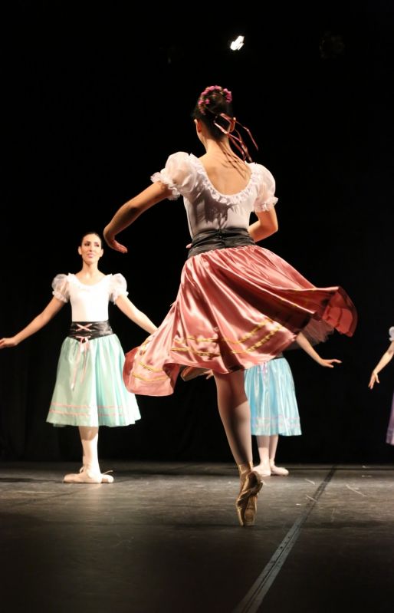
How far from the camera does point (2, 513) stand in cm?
265

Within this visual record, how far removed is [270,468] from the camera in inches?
182

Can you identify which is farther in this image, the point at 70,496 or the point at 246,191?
the point at 70,496

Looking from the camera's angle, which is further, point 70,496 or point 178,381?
point 178,381

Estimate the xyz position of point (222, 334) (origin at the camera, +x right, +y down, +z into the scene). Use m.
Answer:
(0.08, 0.09, 2.27)

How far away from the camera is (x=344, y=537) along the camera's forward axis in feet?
6.76

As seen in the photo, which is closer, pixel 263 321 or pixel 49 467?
pixel 263 321

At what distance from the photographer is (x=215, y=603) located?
138cm

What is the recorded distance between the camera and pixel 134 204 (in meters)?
2.43

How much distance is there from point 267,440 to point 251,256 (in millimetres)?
2527

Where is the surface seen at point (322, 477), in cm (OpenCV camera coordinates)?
(73, 99, 436)

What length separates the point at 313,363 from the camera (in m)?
5.92

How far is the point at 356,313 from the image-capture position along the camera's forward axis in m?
2.37

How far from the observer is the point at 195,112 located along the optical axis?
8.80ft

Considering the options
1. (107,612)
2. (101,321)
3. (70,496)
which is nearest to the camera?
(107,612)

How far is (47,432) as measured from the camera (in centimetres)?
627

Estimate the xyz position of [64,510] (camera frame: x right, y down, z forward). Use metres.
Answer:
(-0.48, 0.73, 2.71)

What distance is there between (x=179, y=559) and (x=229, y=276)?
914 mm

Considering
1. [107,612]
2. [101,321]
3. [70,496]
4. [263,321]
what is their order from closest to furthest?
1. [107,612]
2. [263,321]
3. [70,496]
4. [101,321]

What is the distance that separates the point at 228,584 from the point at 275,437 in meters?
3.35

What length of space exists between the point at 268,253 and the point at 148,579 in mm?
1241

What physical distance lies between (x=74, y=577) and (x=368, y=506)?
1568 mm

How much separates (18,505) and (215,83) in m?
3.91
